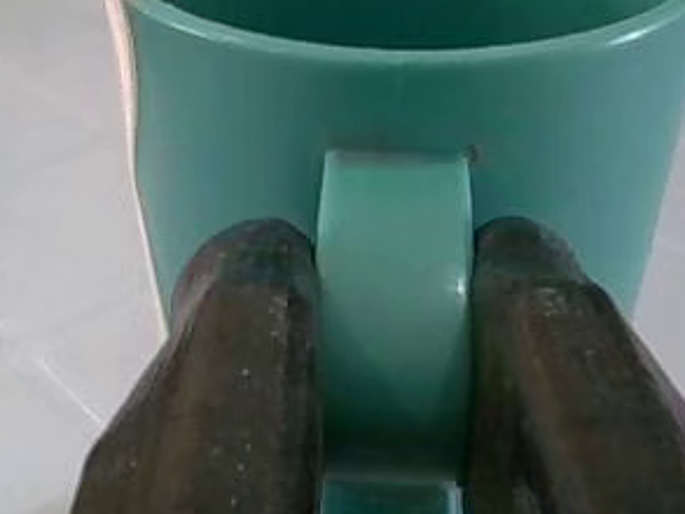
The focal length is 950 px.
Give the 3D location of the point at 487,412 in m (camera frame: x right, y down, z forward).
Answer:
(0.011, 0.012, 0.075)

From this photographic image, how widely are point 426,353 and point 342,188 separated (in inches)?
0.75

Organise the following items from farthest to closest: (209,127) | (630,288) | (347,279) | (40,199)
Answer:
(40,199) → (630,288) → (209,127) → (347,279)

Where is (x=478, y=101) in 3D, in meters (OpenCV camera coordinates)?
(0.013, -0.015, 0.093)

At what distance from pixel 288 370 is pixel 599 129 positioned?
0.170ft

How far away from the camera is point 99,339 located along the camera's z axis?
280mm

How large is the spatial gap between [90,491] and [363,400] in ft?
0.084

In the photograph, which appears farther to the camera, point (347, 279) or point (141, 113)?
point (141, 113)

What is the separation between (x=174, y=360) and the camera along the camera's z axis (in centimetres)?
6.9

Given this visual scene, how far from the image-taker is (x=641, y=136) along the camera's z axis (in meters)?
0.110

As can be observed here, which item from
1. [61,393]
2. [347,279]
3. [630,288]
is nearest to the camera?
[347,279]

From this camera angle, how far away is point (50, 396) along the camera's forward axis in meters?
0.256

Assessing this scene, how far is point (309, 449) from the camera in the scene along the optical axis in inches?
2.51

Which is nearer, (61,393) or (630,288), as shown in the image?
(630,288)

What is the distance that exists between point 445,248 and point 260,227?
0.017 m

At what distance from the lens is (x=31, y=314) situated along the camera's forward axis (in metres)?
0.290

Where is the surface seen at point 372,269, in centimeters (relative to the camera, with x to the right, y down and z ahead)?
(0.3, 0.1, 8.3)

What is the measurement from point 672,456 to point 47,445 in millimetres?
202

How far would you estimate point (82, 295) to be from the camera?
301 mm

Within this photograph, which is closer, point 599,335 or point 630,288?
point 599,335

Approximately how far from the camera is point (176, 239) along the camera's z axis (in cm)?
12.3

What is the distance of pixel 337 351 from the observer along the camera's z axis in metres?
0.081

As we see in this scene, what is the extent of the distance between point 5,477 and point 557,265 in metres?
0.184
